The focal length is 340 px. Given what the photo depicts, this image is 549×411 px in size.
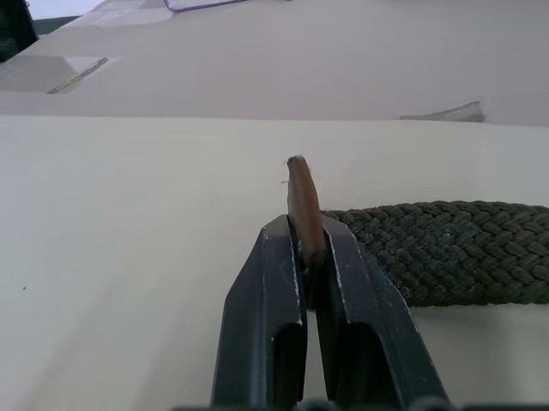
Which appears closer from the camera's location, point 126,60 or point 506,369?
point 506,369

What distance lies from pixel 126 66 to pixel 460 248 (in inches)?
9.51

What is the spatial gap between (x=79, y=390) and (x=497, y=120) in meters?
0.17

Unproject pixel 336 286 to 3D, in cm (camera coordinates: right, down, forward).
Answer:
(1.2, 1.7, 6.4)

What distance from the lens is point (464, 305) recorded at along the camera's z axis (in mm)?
95

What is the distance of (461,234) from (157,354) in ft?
0.32

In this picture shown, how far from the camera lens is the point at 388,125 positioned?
0.14 m

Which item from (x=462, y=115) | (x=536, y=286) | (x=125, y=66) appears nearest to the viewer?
(x=536, y=286)

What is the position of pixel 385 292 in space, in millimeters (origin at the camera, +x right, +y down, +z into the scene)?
(22, 18, 63)

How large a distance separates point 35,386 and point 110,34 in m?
0.30

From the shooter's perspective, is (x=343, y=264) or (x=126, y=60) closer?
(x=343, y=264)

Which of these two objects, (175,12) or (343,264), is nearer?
(343,264)

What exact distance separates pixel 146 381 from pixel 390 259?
0.08 meters

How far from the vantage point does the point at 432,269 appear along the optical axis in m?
0.10

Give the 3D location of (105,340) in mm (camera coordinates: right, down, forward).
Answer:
(-48, 42, 97)

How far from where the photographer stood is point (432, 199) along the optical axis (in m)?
0.10

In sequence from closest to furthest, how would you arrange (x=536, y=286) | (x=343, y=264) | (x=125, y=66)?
1. (x=343, y=264)
2. (x=536, y=286)
3. (x=125, y=66)

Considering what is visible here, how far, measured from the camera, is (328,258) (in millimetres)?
65

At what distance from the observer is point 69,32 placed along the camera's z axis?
31.9 cm

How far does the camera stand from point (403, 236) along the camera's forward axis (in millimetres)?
104

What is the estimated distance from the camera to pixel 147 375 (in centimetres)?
8.9

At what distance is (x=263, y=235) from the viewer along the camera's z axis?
8.0 cm
